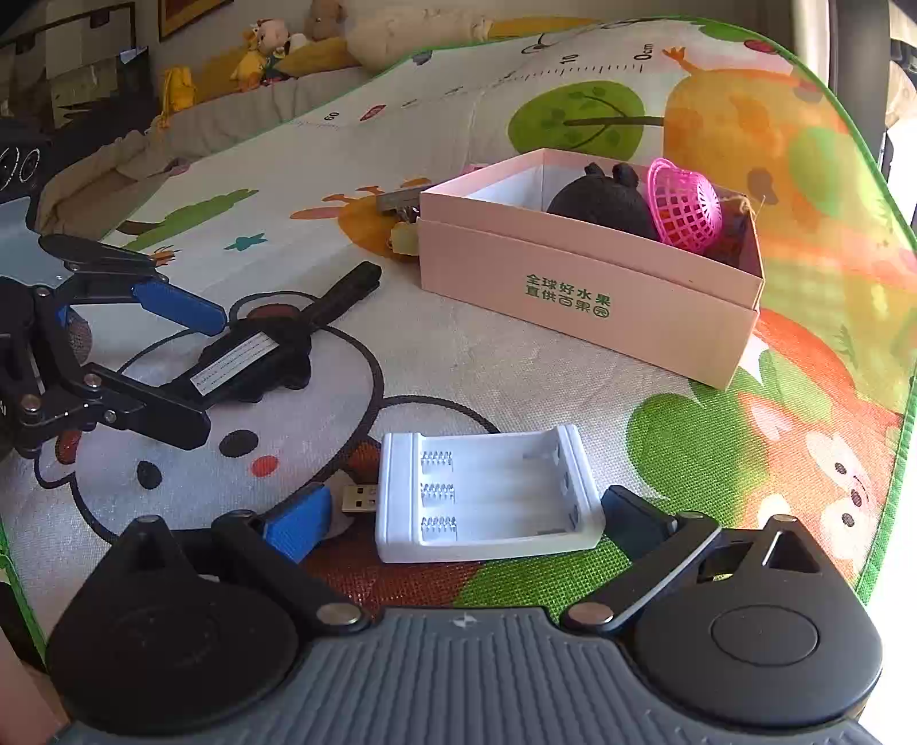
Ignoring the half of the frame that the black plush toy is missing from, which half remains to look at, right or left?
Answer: right
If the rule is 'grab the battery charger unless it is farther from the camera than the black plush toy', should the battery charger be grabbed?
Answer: yes
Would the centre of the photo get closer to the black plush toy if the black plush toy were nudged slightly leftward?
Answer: yes
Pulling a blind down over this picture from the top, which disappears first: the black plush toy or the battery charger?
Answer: the black plush toy
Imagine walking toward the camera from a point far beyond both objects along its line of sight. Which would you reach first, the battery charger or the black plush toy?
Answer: the black plush toy
